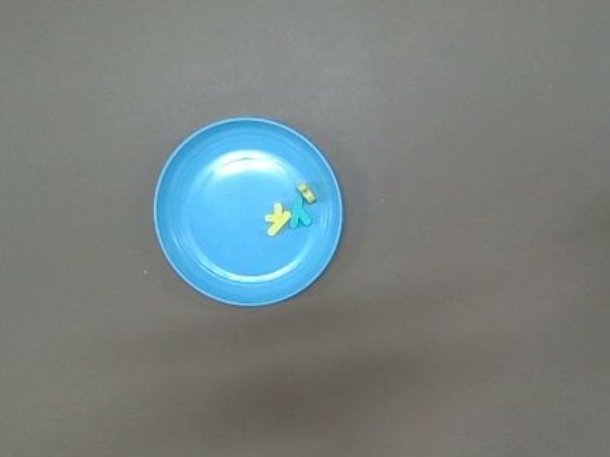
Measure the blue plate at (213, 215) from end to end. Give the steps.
Physical size ~ 20.1 cm
Edges: (181, 144), (315, 279)
Apparent size = sqrt((315 - 181)**2 + (279 - 144)**2) = 190 px
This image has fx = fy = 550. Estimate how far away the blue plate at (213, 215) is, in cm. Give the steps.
Depth = focal length * physical size / apparent size = 550 * 20.1 / 190 = 58.2 cm
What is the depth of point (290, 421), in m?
0.646
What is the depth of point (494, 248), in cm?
62.3
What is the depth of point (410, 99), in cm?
59.0
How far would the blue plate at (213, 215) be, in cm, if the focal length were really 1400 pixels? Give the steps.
Depth = focal length * physical size / apparent size = 1400 * 20.1 / 190 = 148.1 cm
